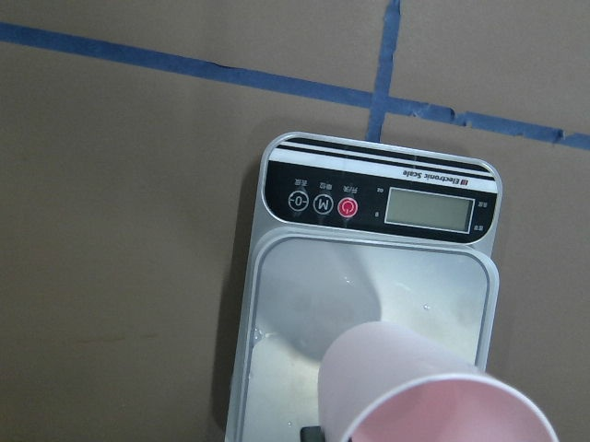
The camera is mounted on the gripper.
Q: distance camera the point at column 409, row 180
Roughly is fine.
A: Estimated at 25 centimeters.
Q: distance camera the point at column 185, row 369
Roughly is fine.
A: Estimated at 27 centimeters.
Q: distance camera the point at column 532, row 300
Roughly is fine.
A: Estimated at 30 centimeters.
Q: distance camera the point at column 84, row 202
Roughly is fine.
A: Estimated at 25 centimeters.
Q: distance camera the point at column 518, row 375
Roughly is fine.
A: Estimated at 30 centimeters.
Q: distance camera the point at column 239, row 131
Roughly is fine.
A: Estimated at 26 centimeters.
